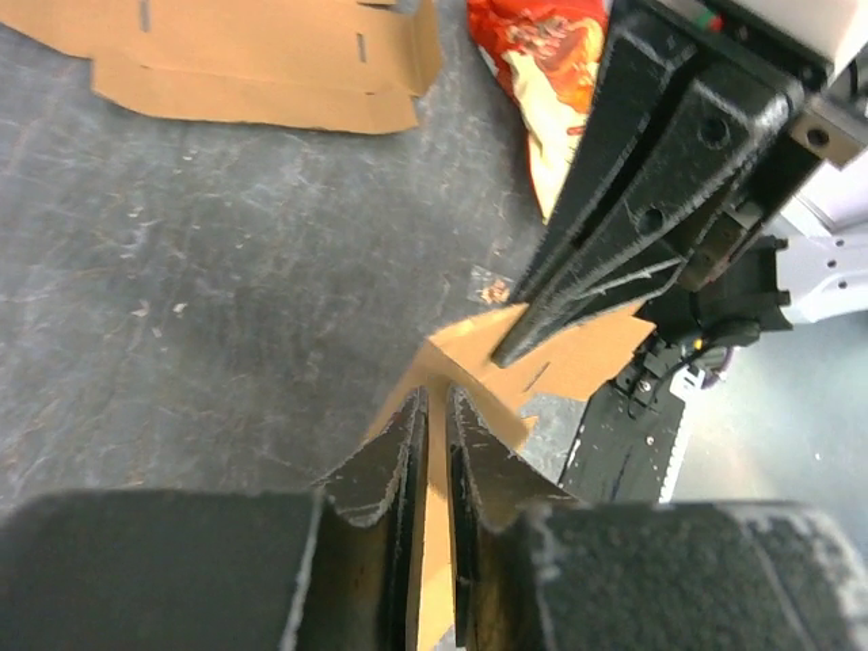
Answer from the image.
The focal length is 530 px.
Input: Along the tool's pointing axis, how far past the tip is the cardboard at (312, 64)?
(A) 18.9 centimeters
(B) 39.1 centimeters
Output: B
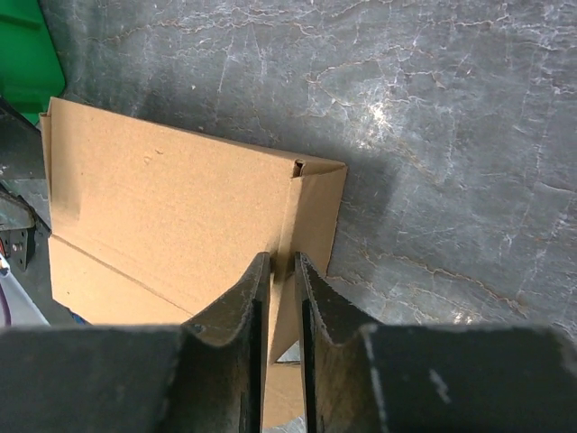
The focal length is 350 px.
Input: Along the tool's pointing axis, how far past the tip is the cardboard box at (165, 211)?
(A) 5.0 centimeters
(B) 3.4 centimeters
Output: B
